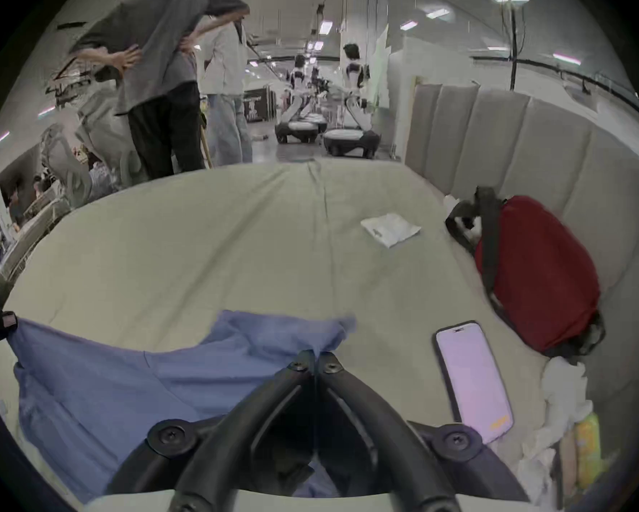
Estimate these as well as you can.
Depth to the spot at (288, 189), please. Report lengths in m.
About 0.494 meters
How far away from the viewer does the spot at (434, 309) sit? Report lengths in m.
About 0.239 meters
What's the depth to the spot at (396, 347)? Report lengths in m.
About 0.205 meters
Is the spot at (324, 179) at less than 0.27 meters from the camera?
No
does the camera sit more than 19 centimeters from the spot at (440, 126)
Yes
